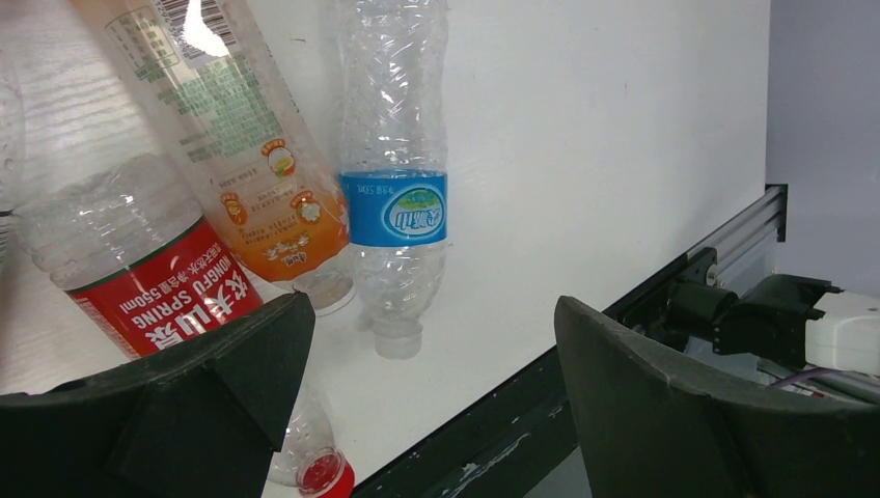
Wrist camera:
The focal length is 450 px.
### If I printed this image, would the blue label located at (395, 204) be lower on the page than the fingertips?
no

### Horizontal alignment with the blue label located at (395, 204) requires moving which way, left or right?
left

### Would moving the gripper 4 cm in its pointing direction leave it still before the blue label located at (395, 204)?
yes

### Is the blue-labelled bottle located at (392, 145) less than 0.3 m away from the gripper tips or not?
yes

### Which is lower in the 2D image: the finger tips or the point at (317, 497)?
the point at (317, 497)

